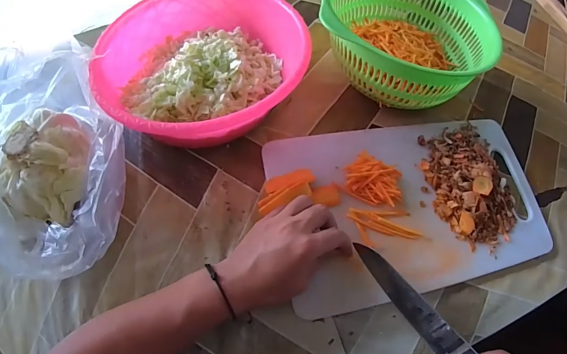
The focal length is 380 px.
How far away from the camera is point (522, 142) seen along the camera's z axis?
0.46 m

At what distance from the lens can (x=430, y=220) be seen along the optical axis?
0.39 metres

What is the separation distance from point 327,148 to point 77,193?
280 mm

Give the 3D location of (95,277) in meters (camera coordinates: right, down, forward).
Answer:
(-0.195, 0.100, 0.342)

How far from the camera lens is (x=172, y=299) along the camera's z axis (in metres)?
0.28

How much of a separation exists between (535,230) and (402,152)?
200 millimetres

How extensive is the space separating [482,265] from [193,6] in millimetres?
486

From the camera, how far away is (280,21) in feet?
1.43

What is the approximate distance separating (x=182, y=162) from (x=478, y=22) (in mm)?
415

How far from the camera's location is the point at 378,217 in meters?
0.38

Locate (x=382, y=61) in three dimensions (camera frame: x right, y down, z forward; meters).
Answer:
(0.102, -0.123, 0.374)

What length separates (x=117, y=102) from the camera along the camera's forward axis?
1.275 feet

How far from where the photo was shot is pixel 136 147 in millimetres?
423

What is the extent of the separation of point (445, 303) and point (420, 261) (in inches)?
2.14

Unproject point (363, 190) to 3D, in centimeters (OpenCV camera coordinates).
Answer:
(8.5, 1.4, 39.5)

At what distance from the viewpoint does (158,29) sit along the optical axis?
18.31 inches

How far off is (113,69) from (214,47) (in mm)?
126

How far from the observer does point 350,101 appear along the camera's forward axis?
1.555ft

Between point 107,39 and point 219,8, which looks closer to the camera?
point 107,39
